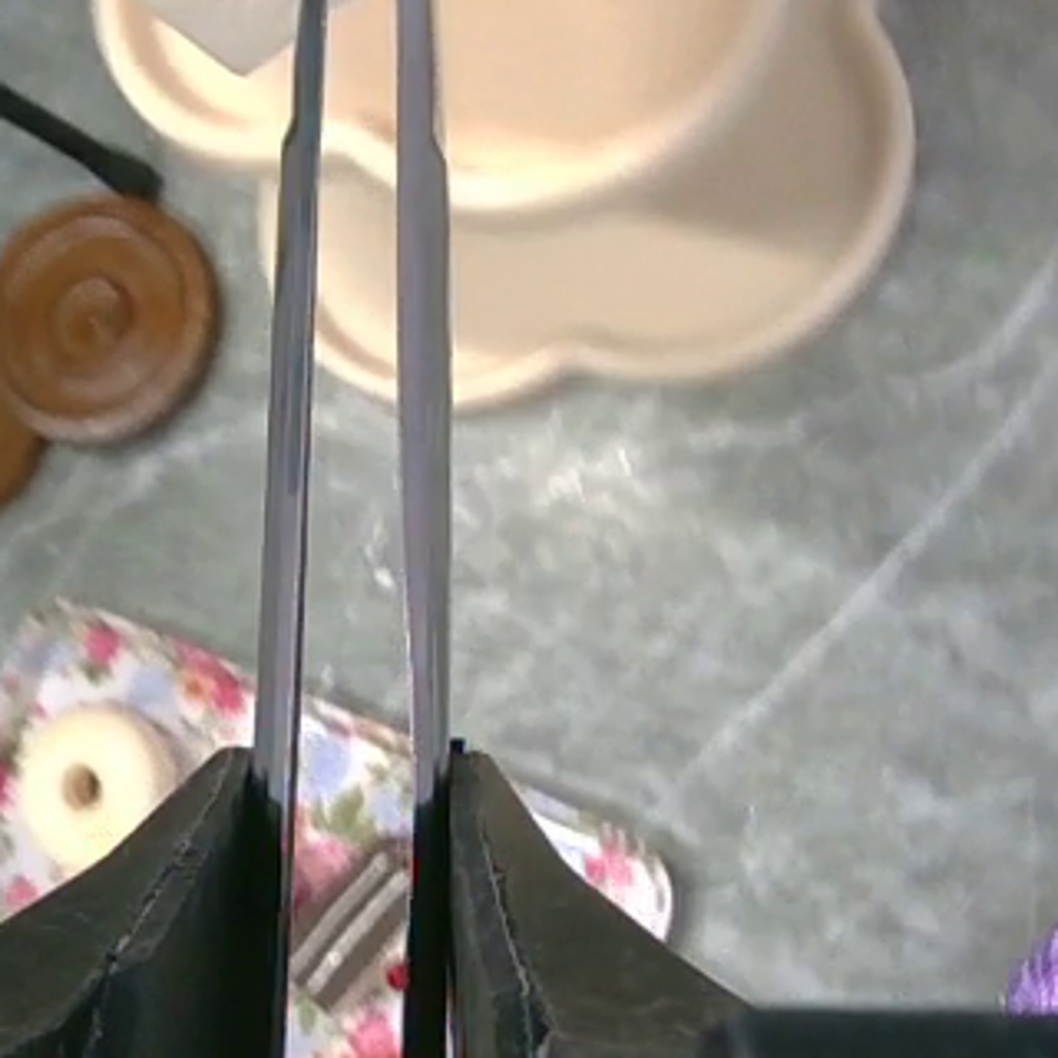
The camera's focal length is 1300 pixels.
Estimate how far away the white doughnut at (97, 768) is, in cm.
54.3
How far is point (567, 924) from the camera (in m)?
0.094
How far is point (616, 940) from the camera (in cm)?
9.0
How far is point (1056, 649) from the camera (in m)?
0.437
